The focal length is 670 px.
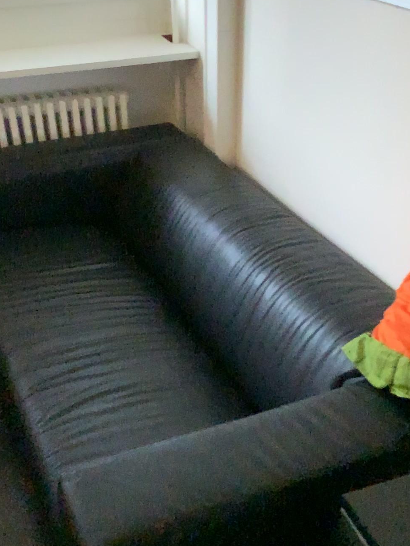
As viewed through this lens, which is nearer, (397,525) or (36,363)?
(397,525)

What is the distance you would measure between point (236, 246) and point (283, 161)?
1.26 ft

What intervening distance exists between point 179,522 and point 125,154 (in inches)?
64.8

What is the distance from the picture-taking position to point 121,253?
227 cm

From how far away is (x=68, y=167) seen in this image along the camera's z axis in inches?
92.6

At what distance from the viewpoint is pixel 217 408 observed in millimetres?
1582

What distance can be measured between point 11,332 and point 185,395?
1.77 ft

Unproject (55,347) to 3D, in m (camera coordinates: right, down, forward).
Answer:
(-0.39, 0.20, 1.74)

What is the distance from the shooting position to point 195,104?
2.73m

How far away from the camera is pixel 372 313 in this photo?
4.85 feet

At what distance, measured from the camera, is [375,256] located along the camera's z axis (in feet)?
5.39

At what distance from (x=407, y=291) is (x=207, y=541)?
60 cm

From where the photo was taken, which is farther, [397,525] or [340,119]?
[340,119]

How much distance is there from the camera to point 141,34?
2709mm

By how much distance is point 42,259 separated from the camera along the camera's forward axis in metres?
2.18

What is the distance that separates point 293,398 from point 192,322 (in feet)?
1.66

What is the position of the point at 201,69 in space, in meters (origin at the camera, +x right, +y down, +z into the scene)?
(-0.01, -0.71, 2.41)

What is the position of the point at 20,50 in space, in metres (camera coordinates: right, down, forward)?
(-0.68, -0.82, 2.53)

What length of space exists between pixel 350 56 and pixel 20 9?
57.9 inches

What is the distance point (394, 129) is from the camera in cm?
150
